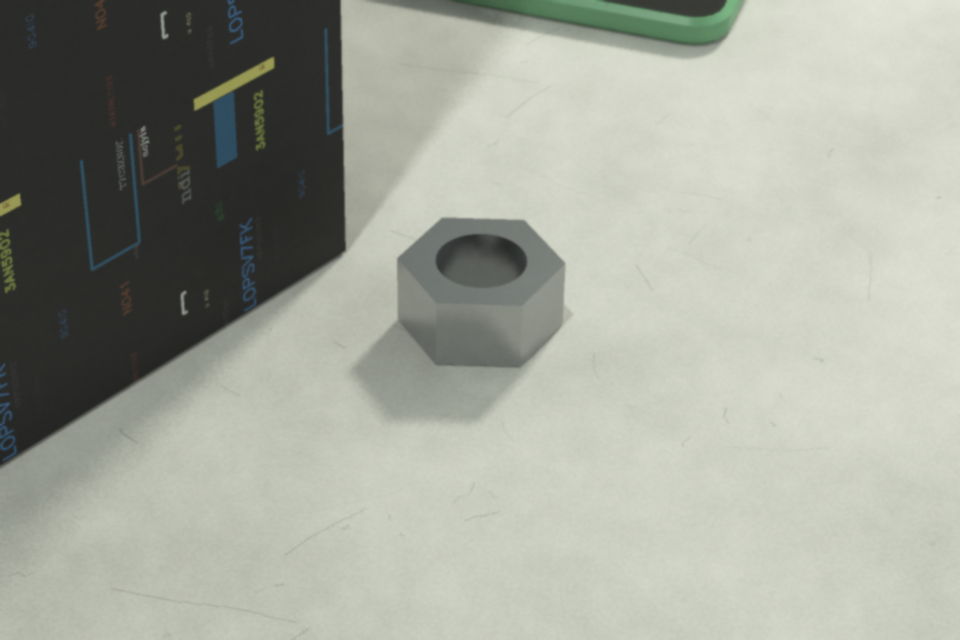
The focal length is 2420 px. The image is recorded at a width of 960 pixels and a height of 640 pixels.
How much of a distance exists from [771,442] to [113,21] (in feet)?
0.532

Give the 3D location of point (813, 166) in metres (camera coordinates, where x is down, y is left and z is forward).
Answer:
(-0.038, -0.082, 0.593)

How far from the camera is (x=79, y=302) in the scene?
0.496 m

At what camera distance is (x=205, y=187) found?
511 mm

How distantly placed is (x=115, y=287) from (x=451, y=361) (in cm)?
7.6

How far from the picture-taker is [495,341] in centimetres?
52.4

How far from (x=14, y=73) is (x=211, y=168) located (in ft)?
0.215

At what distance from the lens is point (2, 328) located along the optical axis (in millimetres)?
481

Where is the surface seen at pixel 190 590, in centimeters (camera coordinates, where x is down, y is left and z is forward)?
(5.3, 5.6, 47.1)

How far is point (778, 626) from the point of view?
0.466 meters

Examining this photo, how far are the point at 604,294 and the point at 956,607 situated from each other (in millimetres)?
119

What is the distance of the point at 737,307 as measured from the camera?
1.795ft

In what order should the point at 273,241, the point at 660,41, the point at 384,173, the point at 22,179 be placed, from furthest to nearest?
1. the point at 660,41
2. the point at 384,173
3. the point at 273,241
4. the point at 22,179

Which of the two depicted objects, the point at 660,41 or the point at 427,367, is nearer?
the point at 427,367

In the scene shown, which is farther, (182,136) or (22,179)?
(182,136)

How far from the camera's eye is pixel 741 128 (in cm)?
60.6

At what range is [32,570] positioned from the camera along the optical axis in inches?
18.70
